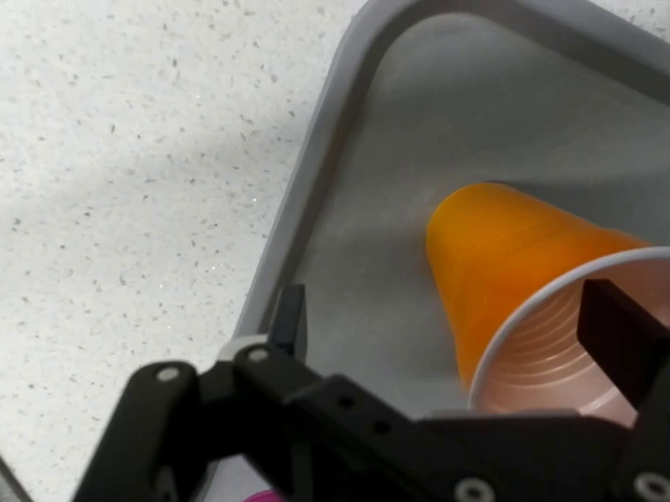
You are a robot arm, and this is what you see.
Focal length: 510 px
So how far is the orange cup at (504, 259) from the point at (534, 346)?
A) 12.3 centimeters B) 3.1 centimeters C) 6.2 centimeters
C
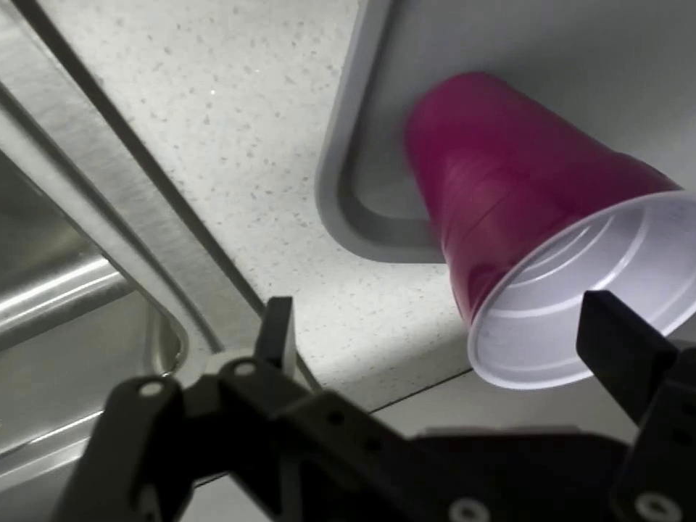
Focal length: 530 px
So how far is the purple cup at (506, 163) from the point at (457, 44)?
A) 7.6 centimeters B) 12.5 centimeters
A
